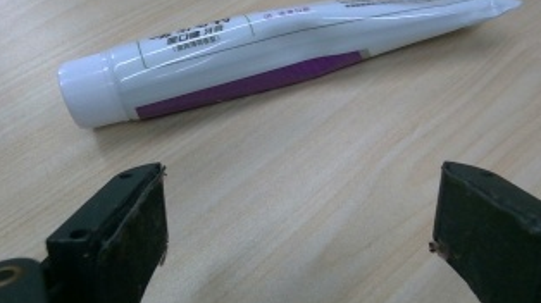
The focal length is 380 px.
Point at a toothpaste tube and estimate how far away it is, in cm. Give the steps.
Location: (269, 57)
Edges: (281, 9), (298, 81)
Size in pixels = √((298 − 281)² + (81 − 9)²) = 74 px
Real size ≈ 3.1 cm
Distance from the camera = focal length × real size / size in pixels = 380 × 3.1 / 74 = 15.9 cm
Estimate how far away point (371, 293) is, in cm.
12.3
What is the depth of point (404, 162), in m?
0.15
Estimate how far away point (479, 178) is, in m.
0.08
